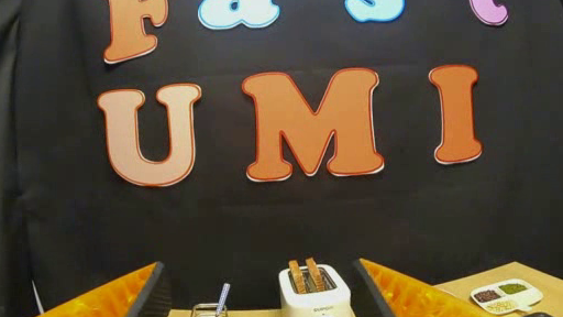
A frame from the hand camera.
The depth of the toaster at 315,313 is 55.2 cm.
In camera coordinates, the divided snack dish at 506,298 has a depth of 64.3 cm.
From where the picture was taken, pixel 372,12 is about 88.2 cm away.
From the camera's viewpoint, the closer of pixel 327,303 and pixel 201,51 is pixel 327,303.
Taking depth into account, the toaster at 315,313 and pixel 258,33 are 74.1 cm apart.
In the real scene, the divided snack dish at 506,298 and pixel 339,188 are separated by 52.3 cm, point to point.
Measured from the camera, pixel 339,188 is 86.2 cm away.
